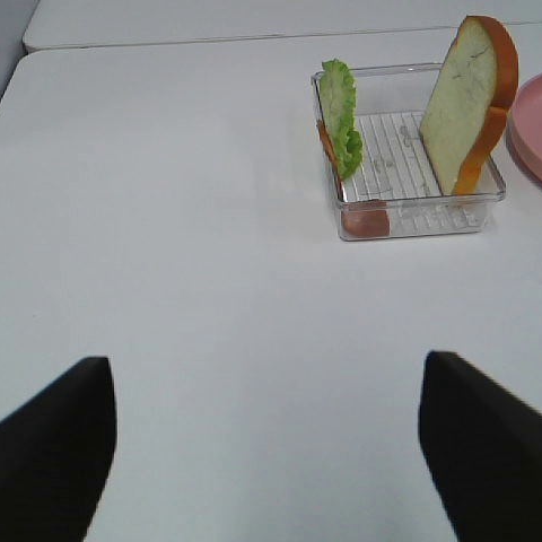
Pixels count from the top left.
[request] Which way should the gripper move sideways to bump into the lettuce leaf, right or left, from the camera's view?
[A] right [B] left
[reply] A
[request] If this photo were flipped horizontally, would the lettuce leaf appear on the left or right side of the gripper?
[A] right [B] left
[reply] B
